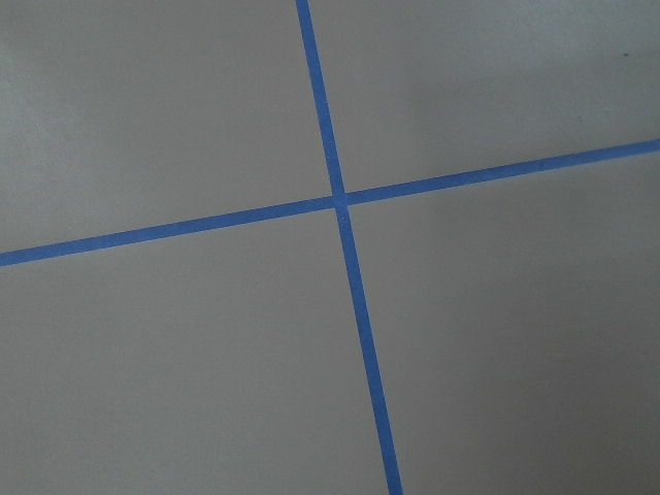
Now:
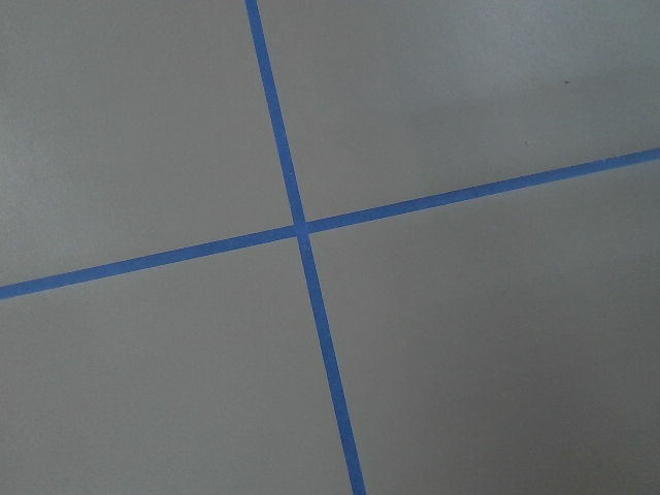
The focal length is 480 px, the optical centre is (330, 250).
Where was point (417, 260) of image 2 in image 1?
[460, 237]
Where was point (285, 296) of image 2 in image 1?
[321, 269]
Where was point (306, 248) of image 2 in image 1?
[345, 219]
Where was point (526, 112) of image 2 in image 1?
[581, 85]
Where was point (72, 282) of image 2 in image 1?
[103, 246]
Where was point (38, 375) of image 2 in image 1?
[66, 340]
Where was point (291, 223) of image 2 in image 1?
[329, 194]
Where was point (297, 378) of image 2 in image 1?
[331, 355]
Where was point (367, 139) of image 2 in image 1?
[412, 108]
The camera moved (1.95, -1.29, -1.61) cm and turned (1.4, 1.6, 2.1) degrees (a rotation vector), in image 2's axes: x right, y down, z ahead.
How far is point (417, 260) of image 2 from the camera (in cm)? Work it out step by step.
Match in image 1: (460, 237)
Lens distortion: small
Corrected for the turn = (460, 237) rotated by (-1.4, -1.6, -2.1) degrees = (445, 244)
Disparity in x = 445 − 417 = 28 px
Pixels from centre = 445 − 330 = 115 px
Depth = (focal length × move right − pixels from centre × move ahead) ÷ disparity = (480 × 1.95 − 115 × (-1.61)) ÷ 28 = (936 − (-185.15)) ÷ 28 = 1121.15 ÷ 28 = 40.0 cm
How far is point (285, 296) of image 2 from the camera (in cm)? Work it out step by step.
Match in image 1: (321, 269)
Lens distortion: small
Corrected for the turn = (321, 269) rotated by (-1.4, -1.6, -2.1) degrees = (308, 281)
Disparity in x = 308 − 285 = 23 px
Pixels from centre = 308 − 330 = -22 px
Depth = (focal length × move right − pixels from centre × move ahead) ÷ disparity = (480 × 1.95 − (-22) × (-1.61)) ÷ 23 = (936 − 35.42) ÷ 23 = 900.58 ÷ 23 = 39.2 cm
